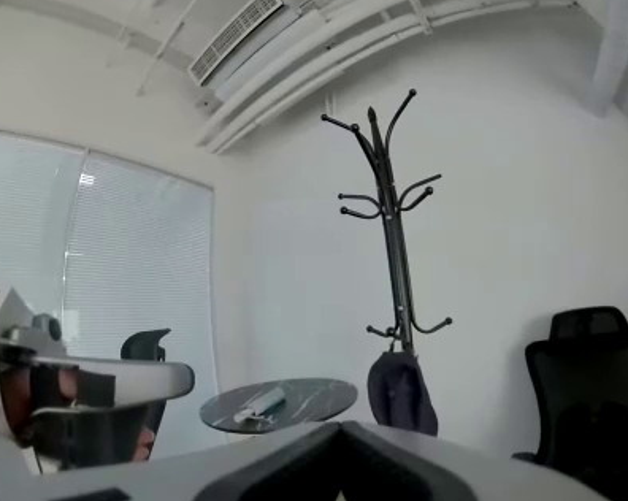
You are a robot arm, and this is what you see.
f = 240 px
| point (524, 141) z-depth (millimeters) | 958 |
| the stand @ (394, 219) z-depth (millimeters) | 626 |
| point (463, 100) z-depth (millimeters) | 1203 |
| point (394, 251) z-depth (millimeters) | 609 |
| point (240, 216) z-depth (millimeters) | 2310 |
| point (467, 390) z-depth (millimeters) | 875 |
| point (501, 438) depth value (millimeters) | 695 |
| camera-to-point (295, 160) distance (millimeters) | 1997 |
